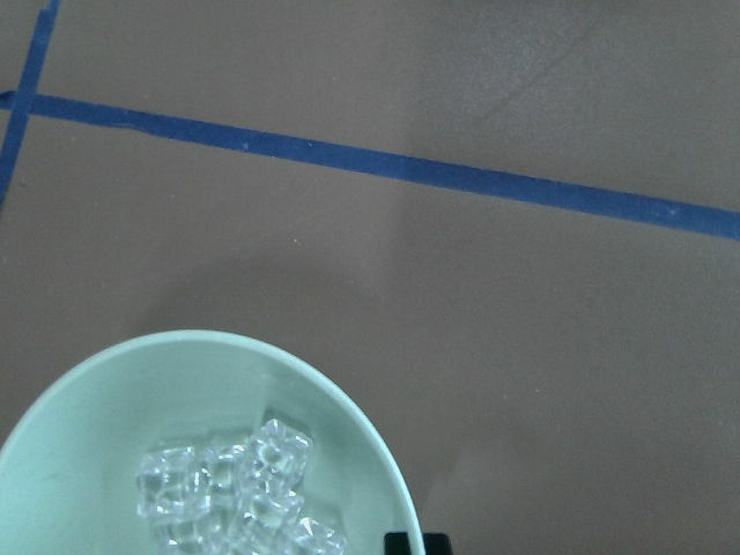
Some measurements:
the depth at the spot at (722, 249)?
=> ~0.19 meters.
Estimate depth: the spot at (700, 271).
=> ~0.20 meters.
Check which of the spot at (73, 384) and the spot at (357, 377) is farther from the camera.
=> The spot at (357, 377).
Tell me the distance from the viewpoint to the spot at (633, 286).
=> ~0.20 meters.
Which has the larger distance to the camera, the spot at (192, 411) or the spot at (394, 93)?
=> The spot at (394, 93).
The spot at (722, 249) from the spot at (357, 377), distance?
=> ~0.14 meters.
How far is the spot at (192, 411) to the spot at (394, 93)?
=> ~0.15 meters.
